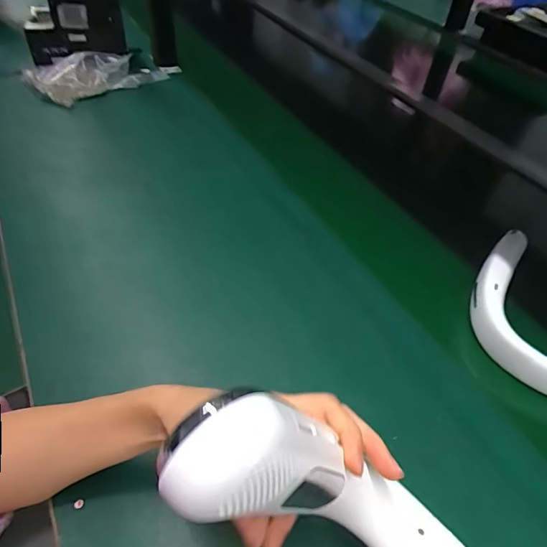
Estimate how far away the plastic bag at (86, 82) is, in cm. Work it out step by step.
Edge pixels: (22, 72), (169, 77)
True size ≈ 26.6 cm
Size in pixels = √((169 - 22)² + (77 - 72)²) = 147 px
Focal length ≈ 420 px
Depth = focal length · true size / size in pixels = 420 · 26.6 / 147 = 76.0 cm
